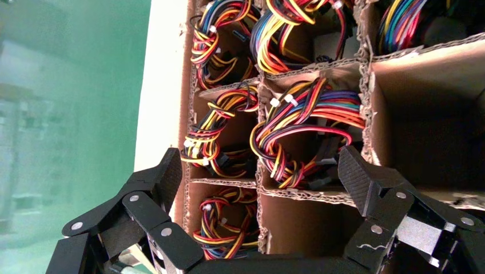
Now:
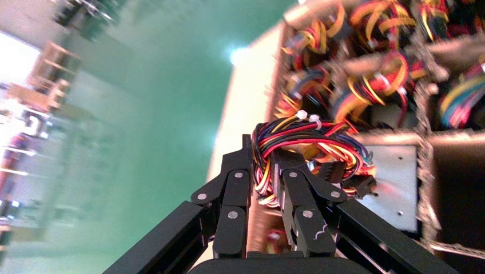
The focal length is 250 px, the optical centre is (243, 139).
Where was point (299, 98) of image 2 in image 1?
[215, 32]
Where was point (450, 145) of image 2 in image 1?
[397, 69]
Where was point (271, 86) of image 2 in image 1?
[186, 23]
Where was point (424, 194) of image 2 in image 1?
[366, 137]
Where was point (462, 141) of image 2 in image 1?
[410, 62]
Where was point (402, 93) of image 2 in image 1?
[338, 7]
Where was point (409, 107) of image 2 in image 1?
[349, 28]
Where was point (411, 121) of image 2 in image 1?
[353, 47]
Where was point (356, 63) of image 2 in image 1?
out of view
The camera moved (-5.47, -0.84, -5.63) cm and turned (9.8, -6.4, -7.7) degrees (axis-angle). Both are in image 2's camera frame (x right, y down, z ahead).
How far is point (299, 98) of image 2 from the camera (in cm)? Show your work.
Match in image 1: (215, 32)
Lens distortion: small
Without the rotation = (215, 32) rotated by (-9.8, 6.4, 7.7) degrees = (255, 79)
Shift in x = 255 − 299 = -44 px
Pixels from centre = 255 − 243 = 12 px
Depth = (focal length × move right − pixels from centre × move ahead) ÷ shift = (250 × (-5.47) − 12 × (-5.63)) ÷ (-44) = (-1367.5 − (-67.56)) ÷ (-44) = -1299.94 ÷ (-44) = 29.5 cm
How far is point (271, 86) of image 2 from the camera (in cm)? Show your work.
Match in image 1: (186, 23)
Lens distortion: small
Without the rotation = (186, 23) rotated by (-9.8, 6.4, 7.7) degrees = (229, 69)
Shift in x = 229 − 271 = -42 px
Pixels from centre = 229 − 243 = -14 px
Depth = (focal length × move right − pixels from centre × move ahead) ÷ shift = (250 × (-5.47) − (-14) × (-5.63)) ÷ (-42) = (-1367.5 − 78.82) ÷ (-42) = -1446.32 ÷ (-42) = 34.4 cm
